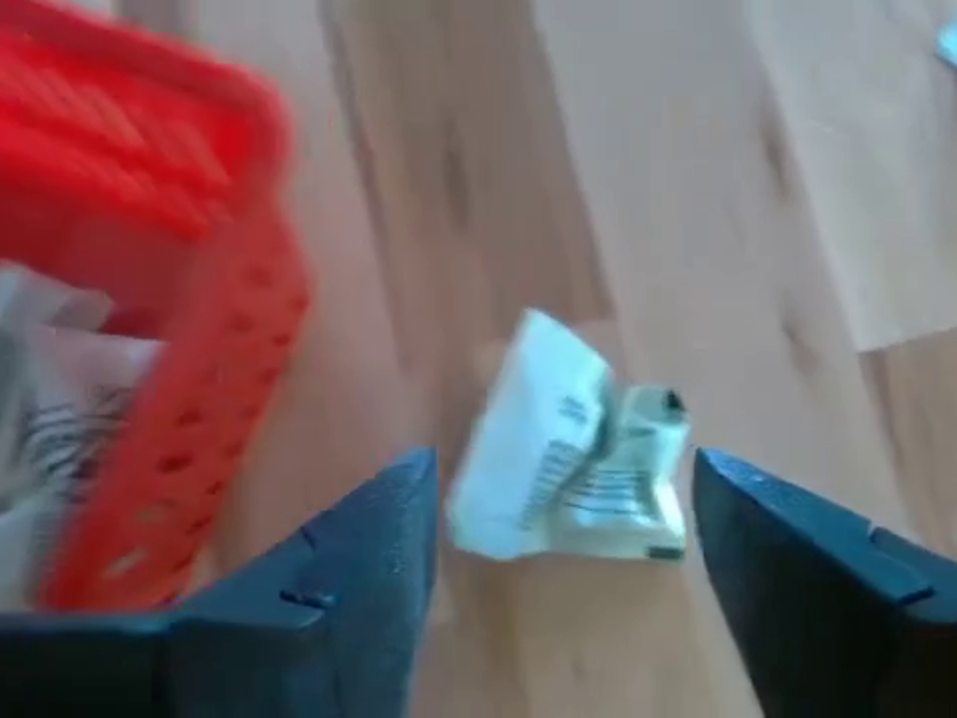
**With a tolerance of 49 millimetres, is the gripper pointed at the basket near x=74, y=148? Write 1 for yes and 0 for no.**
0

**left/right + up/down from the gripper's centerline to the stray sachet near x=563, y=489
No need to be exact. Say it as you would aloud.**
Left two millimetres, then down four millimetres

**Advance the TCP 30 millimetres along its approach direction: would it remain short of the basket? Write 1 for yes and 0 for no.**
0

